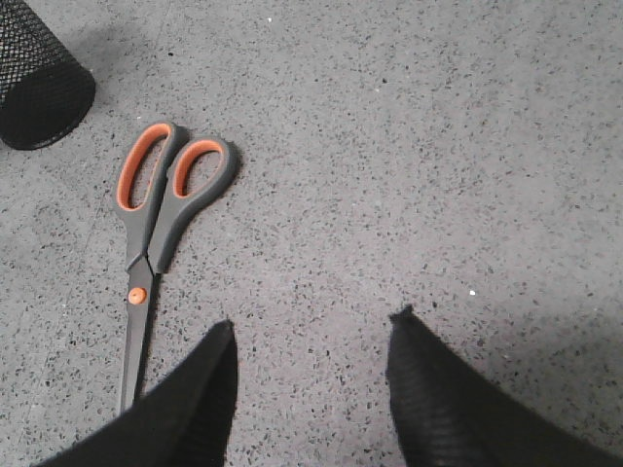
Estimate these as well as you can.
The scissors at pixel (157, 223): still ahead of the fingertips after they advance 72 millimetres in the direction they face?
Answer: yes
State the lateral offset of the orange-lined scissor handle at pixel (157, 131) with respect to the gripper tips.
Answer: left by 10.4 centimetres
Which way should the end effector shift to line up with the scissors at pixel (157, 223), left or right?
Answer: left
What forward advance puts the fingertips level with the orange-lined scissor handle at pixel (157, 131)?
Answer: 22.8 centimetres
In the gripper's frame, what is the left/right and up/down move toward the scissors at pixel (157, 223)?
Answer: left by 9.4 centimetres / down by 3.1 centimetres
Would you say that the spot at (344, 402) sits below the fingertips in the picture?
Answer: yes
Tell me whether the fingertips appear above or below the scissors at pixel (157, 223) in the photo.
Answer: below
